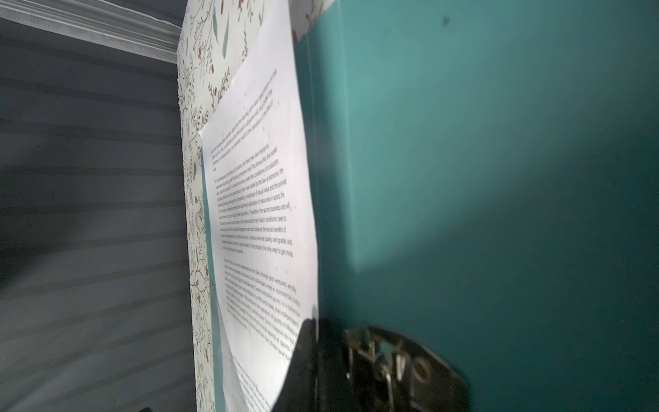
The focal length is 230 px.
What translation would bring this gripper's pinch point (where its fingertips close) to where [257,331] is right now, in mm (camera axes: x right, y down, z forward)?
(-40, 33, 64)

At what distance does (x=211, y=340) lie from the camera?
0.299 m

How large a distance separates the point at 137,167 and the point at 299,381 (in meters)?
0.495

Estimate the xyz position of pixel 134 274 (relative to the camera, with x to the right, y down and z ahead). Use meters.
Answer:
(-0.333, 0.126, 0.421)

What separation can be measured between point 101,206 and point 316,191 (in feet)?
1.556

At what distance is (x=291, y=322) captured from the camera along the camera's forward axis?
0.387 ft

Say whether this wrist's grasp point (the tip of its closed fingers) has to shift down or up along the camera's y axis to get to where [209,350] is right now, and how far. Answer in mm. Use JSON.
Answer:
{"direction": "down", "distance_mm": 136}

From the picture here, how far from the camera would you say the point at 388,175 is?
0.220 feet

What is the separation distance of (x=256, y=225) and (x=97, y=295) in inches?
17.17

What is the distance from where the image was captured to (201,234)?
318 millimetres

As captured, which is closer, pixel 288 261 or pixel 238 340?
pixel 288 261

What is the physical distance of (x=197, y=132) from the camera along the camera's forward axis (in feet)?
0.996

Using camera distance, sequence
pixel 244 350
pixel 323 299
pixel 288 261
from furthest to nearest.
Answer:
pixel 244 350, pixel 288 261, pixel 323 299

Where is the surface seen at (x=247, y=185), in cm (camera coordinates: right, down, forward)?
(-4.7, -1.0, 15.5)

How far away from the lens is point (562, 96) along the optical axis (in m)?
0.041

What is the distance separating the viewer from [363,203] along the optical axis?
75 mm

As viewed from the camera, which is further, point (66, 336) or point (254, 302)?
point (66, 336)

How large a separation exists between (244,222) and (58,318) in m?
0.442

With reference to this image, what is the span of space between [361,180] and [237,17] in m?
0.165

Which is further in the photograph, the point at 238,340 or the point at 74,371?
the point at 74,371

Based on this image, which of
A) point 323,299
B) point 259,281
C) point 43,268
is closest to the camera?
point 323,299

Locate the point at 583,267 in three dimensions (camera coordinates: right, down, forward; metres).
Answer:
(0.045, 0.011, 0.039)

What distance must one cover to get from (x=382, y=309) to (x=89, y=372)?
0.566 metres

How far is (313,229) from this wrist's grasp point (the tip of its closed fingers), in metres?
0.039

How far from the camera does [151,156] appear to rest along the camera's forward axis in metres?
0.435

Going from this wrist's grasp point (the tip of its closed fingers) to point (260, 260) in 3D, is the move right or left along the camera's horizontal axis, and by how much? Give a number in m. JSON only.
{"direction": "left", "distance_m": 0.035}

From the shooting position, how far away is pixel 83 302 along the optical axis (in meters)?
0.382
